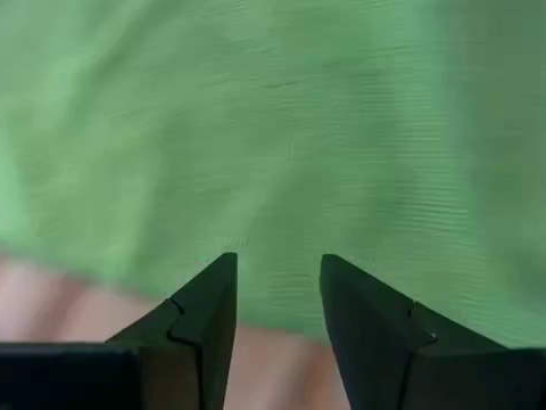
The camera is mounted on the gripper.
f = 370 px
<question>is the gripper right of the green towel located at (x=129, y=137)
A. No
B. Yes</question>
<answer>B.</answer>
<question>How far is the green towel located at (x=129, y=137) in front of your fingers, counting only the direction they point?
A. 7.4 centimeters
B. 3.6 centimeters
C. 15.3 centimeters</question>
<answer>A.</answer>
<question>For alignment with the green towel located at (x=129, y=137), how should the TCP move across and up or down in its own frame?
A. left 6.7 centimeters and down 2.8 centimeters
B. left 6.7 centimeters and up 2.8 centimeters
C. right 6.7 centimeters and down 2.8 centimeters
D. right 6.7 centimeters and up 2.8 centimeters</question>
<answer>B.</answer>
